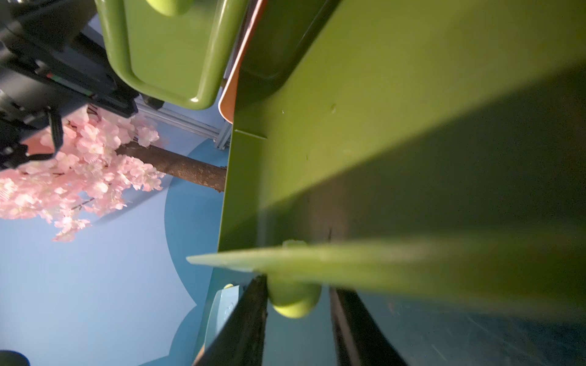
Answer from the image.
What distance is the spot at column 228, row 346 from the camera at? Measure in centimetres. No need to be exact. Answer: 6 centimeters
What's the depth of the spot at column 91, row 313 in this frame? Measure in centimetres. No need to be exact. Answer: 57 centimeters
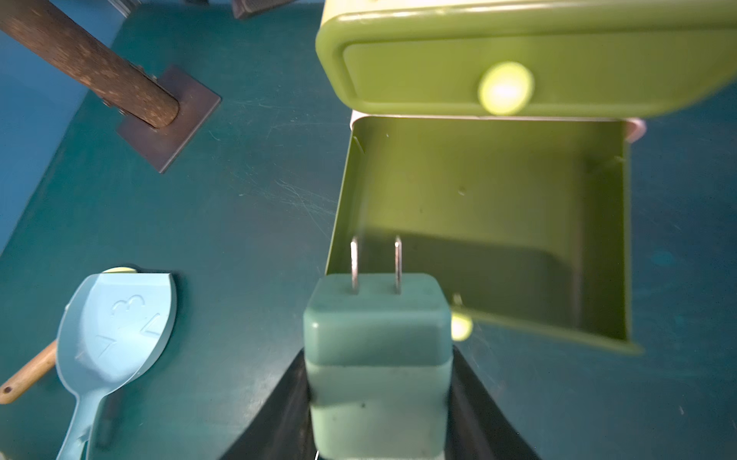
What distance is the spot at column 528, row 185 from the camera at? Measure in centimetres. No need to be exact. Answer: 22 centimeters
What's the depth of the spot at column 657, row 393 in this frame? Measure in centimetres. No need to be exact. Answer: 23 centimeters
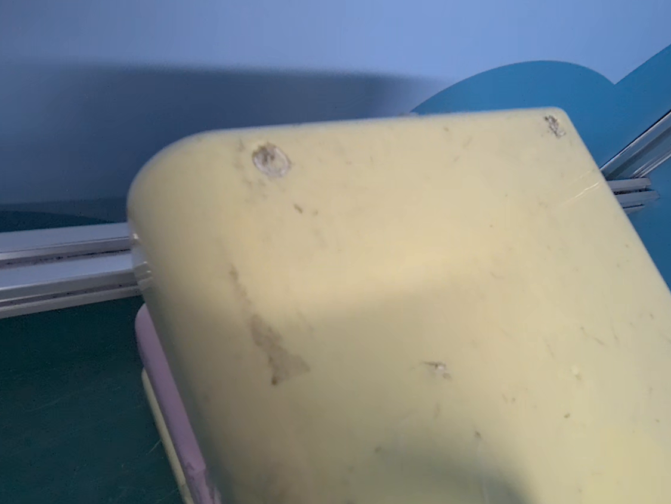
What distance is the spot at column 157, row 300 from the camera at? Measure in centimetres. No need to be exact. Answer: 10 centimeters
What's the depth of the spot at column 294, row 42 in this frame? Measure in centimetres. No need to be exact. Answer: 23 centimeters
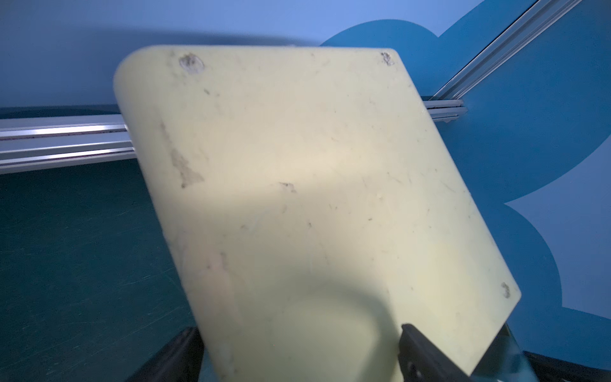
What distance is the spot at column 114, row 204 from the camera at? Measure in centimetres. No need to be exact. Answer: 27 centimeters
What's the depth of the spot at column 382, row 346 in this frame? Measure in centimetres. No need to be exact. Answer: 10 centimeters
